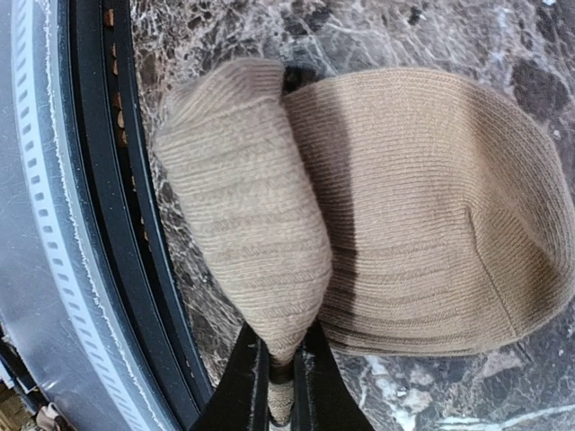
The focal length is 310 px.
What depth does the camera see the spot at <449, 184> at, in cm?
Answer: Looks like 6.6 centimeters.
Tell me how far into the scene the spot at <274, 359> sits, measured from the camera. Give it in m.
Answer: About 0.067 meters.
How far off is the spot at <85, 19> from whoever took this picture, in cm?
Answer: The camera is 10.4 centimeters from the spot at <85, 19>.
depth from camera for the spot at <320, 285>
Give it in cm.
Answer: About 6.6 centimeters.
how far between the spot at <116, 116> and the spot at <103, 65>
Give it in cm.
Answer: ~2.4 centimeters
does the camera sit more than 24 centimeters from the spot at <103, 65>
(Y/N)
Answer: N
